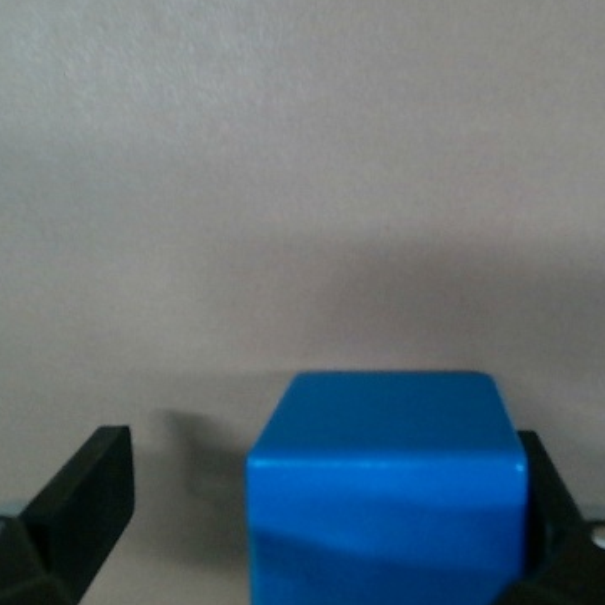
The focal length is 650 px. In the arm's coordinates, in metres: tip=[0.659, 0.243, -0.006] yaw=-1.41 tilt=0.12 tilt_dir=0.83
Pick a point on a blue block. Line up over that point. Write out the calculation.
Blue block: pixel (389, 488)
Going straight down, the gripper lands at: (325, 448)
Offset right in the image ≈ 0.018 m
Offset up in the image ≈ 0.012 m (measured parallel to the ground, though from here the point appears below the landing spot)
Image right, in the arm's axes = (cos(yaw), sin(yaw)) = (cos(-1.41), sin(-1.41)) = (0.160, -0.987)
Image up, in the arm's axes = (-sin(yaw), cos(yaw)) = (0.987, 0.160)
Move = offset right × image right + offset up × image up = 0.018 × (0.160, -0.987) + 0.012 × (0.987, 0.160) = (0.015, -0.016) m
Target = tip + move = (0.659, 0.243) + (0.015, -0.016) = (0.674, 0.227) m
Length of the move = √(0.015² + (-0.016)²) = 0.022 m
Lined up to begin with (within 0.02 m)? 0.022 ≥ 0.02, so no
